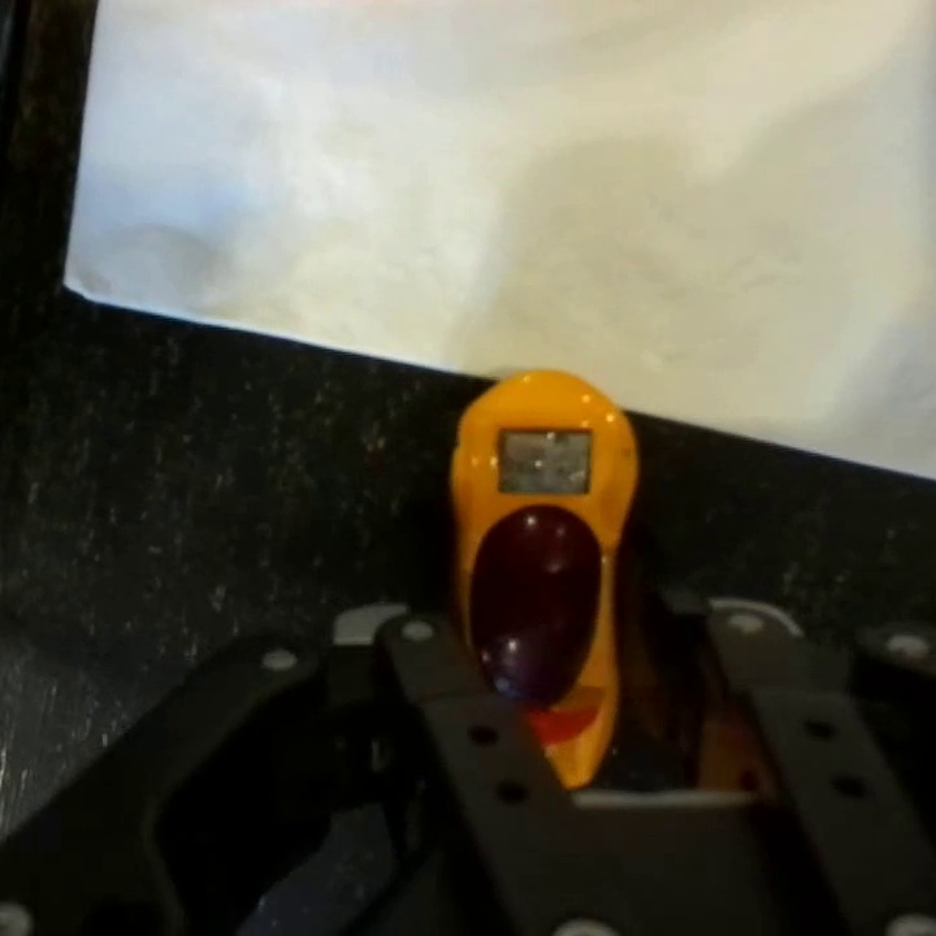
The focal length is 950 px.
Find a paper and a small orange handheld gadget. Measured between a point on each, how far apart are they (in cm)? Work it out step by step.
Paper: at (748, 206), depth: about 15.5 cm
Small orange handheld gadget: at (545, 466), depth: about 15.5 cm
Offset in the image plane: about 5.4 cm
Depth offset = 15.5 - 15.5 = 0.0 cm
Straight-line distance = sqrt(offset in the image plane^2 + depth offset^2) = sqrt(5.4^2 + 0.0^2) = 5.4 cm
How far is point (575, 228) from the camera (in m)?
0.155
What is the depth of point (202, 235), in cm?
15.4
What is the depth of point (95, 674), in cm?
17.6
